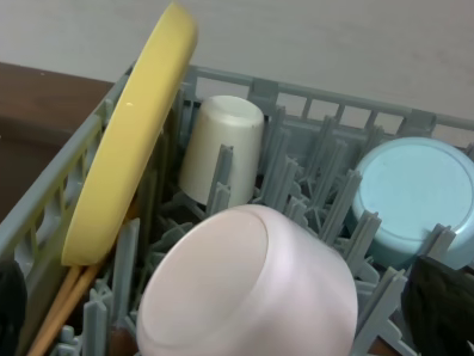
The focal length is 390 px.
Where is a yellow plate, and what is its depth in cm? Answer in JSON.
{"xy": [148, 93], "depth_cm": 17.9}
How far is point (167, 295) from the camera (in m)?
0.201
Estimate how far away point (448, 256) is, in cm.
28.6
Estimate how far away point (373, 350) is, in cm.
27.3
